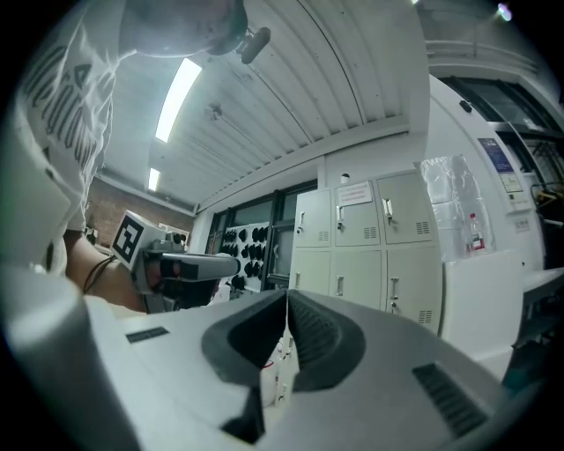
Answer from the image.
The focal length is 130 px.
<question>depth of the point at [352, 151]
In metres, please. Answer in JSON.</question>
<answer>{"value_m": 1.418}</answer>
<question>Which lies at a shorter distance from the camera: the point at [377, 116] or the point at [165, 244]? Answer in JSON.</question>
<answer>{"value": "point at [165, 244]"}</answer>
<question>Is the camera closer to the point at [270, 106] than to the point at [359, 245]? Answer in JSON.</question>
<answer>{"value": false}</answer>
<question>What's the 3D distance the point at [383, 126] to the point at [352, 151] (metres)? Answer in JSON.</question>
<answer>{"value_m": 0.486}</answer>
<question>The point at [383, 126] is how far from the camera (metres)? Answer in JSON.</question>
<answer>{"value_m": 1.100}</answer>
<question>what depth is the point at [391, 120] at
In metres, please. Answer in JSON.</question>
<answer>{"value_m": 1.045}</answer>
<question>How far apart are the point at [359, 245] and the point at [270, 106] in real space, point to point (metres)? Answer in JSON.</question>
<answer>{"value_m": 1.696}</answer>
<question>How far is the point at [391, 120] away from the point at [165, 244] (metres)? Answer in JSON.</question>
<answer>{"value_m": 2.070}</answer>
